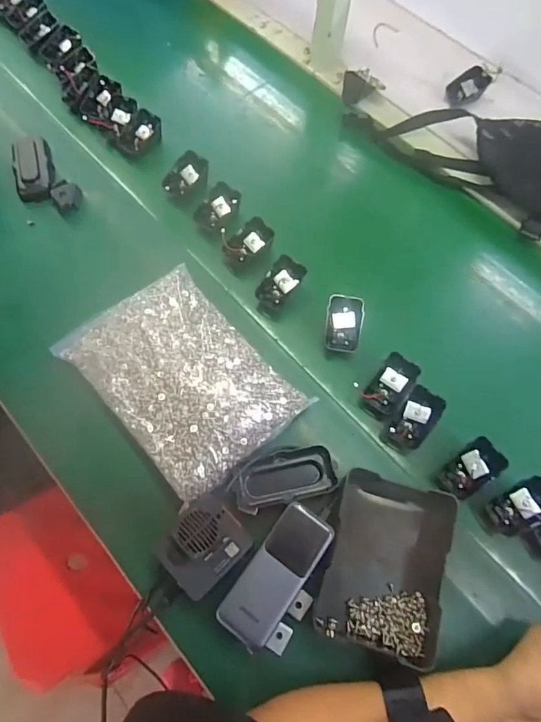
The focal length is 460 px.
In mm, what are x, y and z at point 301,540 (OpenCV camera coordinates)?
(31, 178, 457)

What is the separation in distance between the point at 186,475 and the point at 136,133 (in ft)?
1.722

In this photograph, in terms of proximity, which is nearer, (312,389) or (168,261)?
(312,389)

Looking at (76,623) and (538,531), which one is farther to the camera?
(76,623)

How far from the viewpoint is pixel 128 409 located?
50.9 cm

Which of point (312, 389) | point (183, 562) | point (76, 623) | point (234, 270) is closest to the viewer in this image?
point (183, 562)

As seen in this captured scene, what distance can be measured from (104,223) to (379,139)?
0.448 meters

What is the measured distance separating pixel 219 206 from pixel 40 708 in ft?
3.854

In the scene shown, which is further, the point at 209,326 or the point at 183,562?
the point at 209,326

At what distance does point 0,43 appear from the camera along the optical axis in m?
0.804

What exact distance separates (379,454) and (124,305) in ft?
1.175

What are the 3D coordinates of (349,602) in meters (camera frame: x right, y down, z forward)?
(0.081, 0.246, 0.471)

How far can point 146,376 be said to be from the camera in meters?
0.512

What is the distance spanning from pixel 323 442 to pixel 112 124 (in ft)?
1.895

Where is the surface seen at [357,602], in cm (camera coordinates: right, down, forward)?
(8.9, 24.7, 47.2)

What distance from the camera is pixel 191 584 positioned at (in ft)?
1.450

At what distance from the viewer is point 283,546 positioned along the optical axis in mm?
454

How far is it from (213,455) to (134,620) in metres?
0.187

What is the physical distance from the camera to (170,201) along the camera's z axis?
0.654 m

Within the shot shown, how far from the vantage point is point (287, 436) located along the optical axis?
55.1 cm

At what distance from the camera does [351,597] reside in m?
0.474

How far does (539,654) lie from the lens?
0.413 meters

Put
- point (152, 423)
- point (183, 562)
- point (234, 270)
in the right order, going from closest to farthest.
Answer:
point (183, 562) < point (152, 423) < point (234, 270)
